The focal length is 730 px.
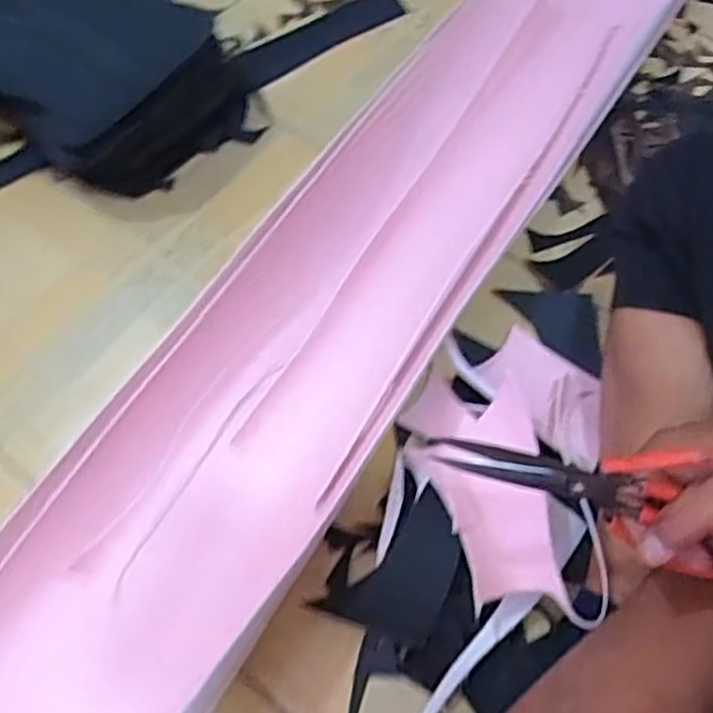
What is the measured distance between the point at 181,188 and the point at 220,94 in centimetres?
10.5

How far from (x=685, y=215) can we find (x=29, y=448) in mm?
565

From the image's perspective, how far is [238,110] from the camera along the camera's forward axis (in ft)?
2.49

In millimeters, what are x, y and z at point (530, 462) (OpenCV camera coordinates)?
(107, 63, 445)

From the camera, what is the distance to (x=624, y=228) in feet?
1.74

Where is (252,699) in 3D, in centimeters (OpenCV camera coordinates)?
(-6.5, 22.9, 55.9)

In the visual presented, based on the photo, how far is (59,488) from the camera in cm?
59.1

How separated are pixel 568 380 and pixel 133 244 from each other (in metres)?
0.43

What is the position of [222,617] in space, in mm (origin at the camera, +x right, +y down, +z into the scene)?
(-96, 194, 619)

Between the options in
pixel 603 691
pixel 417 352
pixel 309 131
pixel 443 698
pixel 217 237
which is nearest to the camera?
pixel 603 691

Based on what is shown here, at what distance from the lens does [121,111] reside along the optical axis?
0.70 metres

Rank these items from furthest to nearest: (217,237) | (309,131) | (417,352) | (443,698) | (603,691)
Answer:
1. (309,131)
2. (217,237)
3. (417,352)
4. (443,698)
5. (603,691)

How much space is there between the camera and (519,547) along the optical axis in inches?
20.70

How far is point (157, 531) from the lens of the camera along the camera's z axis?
0.61 m

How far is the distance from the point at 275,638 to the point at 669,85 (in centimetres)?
65.5

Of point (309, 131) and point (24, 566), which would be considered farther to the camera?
point (309, 131)

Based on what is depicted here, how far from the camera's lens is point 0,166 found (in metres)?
0.81

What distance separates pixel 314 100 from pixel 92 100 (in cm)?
22.2

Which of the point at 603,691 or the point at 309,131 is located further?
the point at 309,131

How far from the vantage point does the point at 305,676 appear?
1.834 feet

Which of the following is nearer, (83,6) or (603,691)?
(603,691)

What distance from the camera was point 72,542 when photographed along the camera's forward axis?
587 millimetres

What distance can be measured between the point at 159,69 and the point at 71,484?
37.6 centimetres
